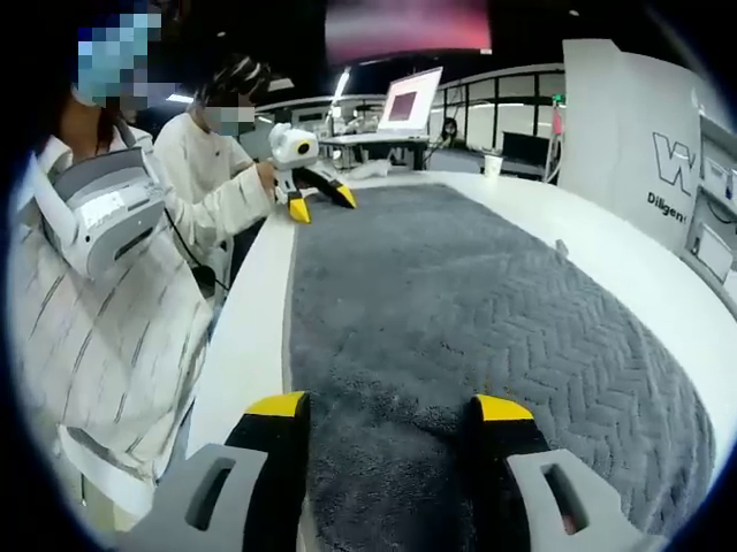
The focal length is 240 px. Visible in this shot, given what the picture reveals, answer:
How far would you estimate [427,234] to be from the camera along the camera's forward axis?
309 millimetres

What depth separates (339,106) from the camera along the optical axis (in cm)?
525.7

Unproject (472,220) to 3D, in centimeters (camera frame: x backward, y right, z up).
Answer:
(-36.0, 14.6, 10.6)

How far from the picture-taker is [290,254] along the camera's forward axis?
0.28m

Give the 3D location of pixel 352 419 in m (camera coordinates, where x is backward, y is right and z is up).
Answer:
(-0.115, -0.015, -0.070)

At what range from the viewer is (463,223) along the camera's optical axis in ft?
1.13

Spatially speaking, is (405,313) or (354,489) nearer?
(354,489)

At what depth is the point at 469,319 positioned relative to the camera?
17.7 cm

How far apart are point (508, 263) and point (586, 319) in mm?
109

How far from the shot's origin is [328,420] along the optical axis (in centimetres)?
11.4

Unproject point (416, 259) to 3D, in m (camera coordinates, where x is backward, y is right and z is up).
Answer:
(-0.252, 0.037, 0.029)

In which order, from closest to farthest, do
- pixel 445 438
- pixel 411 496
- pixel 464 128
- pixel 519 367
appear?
pixel 411 496, pixel 445 438, pixel 519 367, pixel 464 128

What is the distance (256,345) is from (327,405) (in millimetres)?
79

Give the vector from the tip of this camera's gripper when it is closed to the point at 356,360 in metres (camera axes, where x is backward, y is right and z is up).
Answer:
(-0.021, -0.027, 0.009)

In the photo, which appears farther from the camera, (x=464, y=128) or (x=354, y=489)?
(x=464, y=128)

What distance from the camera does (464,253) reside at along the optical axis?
10.39 inches

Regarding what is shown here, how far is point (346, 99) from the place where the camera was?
16.762 feet

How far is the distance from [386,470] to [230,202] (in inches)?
20.73

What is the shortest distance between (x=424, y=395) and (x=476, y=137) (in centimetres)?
535.1

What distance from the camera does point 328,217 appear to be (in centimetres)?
37.0

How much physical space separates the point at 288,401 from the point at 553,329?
0.634ft

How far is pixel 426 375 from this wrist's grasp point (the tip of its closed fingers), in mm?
19

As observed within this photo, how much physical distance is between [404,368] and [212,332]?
1.239ft

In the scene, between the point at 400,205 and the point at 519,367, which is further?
the point at 400,205

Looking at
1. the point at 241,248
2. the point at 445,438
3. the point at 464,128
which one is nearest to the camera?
the point at 445,438

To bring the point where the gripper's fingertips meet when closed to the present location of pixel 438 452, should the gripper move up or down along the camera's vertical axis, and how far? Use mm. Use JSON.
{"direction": "down", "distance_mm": 26}

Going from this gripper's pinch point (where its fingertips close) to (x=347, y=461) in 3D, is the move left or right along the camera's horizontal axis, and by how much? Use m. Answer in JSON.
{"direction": "left", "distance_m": 0.028}
